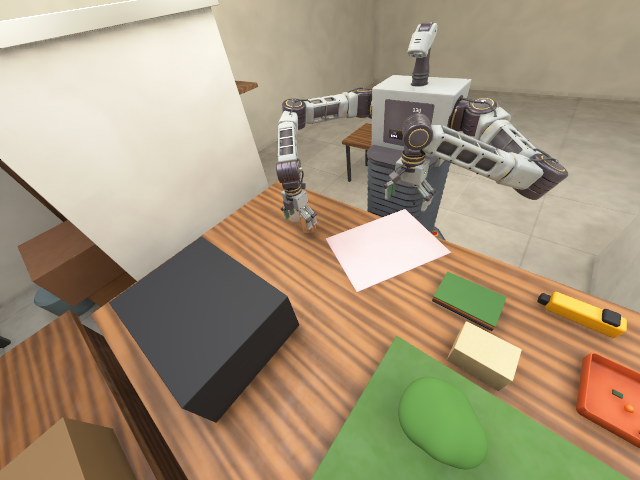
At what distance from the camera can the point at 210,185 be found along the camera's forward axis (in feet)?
4.220

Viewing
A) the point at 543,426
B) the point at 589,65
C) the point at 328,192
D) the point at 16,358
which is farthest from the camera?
the point at 589,65

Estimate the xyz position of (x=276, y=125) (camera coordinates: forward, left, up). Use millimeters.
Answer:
(3634, 624, 1643)

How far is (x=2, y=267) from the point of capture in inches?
80.94

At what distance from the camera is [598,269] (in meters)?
1.610

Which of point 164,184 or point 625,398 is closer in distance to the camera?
point 625,398

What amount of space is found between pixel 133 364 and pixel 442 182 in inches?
60.75

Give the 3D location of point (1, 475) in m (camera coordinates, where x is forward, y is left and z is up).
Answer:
(0.644, 0.811, -0.599)

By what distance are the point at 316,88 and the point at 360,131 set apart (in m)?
1.972

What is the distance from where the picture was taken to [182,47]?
0.978 metres

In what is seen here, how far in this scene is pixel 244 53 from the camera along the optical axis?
2.901 meters

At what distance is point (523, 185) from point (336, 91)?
4348mm

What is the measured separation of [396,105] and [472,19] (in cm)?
411.3

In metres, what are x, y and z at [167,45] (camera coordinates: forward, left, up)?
(0.940, 0.566, 0.722)

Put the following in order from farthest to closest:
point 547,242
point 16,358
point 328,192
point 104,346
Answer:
point 328,192 > point 547,242 > point 104,346 > point 16,358

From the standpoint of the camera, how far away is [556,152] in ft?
8.677

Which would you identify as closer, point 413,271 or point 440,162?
point 413,271

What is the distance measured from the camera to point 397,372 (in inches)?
25.41

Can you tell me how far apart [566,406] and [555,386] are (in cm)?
4.3

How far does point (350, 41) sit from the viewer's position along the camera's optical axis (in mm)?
4144

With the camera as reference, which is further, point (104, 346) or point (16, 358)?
point (104, 346)

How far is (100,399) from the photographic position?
3.070 feet

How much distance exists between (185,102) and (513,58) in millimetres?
4663
